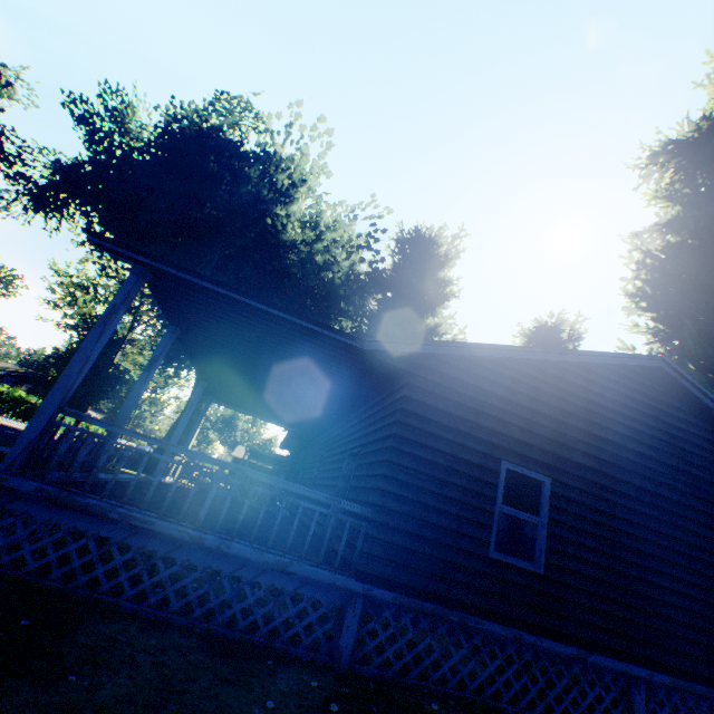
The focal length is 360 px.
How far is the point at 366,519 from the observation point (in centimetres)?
579

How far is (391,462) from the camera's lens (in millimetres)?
5934

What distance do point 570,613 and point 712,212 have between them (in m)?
16.9

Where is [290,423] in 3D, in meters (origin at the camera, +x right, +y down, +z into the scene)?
(-2.83, 2.83, 15.22)

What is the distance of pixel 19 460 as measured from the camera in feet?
15.4

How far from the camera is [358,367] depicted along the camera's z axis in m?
7.07

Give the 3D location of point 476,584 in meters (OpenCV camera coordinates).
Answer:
(1.90, 3.60, 5.67)

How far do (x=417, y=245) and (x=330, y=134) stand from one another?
11.6 meters

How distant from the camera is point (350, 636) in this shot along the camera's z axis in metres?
5.00

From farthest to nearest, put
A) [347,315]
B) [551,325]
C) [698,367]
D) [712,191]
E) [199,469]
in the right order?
1. [551,325]
2. [347,315]
3. [712,191]
4. [698,367]
5. [199,469]

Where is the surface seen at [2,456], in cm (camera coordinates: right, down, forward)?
(-1253, 353, 1262)

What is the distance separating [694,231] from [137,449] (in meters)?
17.9

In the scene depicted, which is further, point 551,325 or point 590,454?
point 551,325

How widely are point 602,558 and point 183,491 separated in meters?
10.8

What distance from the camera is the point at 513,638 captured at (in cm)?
561

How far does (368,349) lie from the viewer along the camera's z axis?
5.93 metres

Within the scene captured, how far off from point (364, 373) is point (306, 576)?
3639 mm

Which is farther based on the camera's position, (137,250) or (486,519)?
(486,519)

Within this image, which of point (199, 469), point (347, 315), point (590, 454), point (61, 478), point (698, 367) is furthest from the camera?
point (347, 315)

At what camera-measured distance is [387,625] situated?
25.2 ft

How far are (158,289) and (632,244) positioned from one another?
57.8 feet

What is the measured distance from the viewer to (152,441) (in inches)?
204

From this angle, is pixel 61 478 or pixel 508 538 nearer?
pixel 61 478
